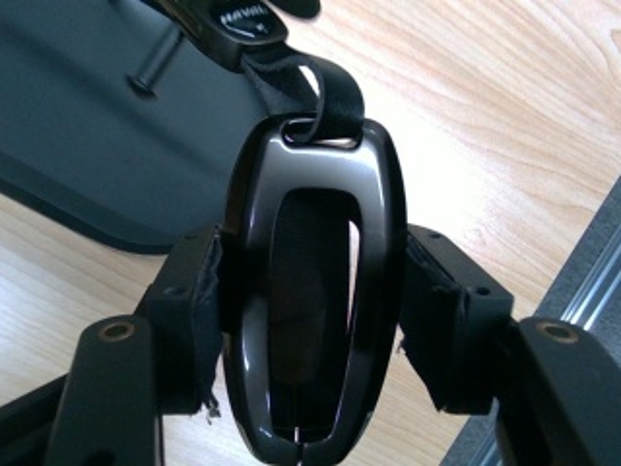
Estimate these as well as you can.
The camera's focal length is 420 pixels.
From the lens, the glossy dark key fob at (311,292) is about 9.6 cm away.
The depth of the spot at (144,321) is 7.0 cm.
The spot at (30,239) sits 26.4 cm from the camera.
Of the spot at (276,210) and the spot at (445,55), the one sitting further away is the spot at (445,55).
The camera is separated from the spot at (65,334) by 27.5 cm.
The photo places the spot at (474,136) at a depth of 32.5 cm.
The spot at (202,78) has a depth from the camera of 27.6 cm.
